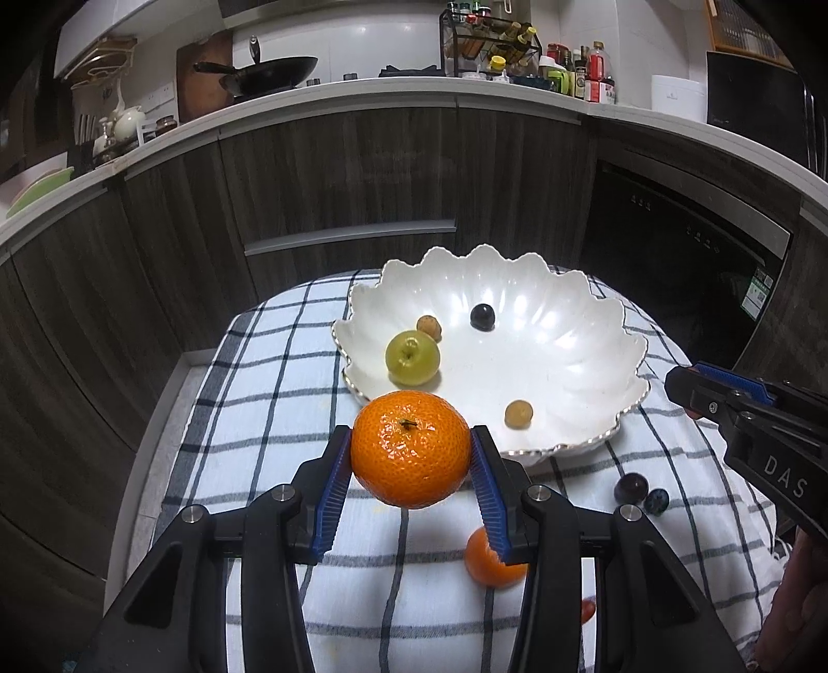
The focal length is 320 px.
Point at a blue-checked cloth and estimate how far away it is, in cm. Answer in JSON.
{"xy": [392, 601], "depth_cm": 15.7}
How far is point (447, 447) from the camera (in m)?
0.104
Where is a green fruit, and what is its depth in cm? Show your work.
Position in the image: (412, 353)
Edges: (386, 364), (439, 351)
Apparent size = √((439 - 386)² + (364 - 351)²) = 55 px
True size ≈ 4.7 cm
Distance from the camera = focal length · true size / apparent size = 320 · 4.7 / 55 = 27.3 cm
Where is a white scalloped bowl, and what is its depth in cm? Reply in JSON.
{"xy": [559, 349], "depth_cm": 31.9}
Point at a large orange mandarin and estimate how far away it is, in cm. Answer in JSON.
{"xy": [409, 438], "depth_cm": 10.2}
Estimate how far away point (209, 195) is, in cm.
64.5
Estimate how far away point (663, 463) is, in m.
0.207
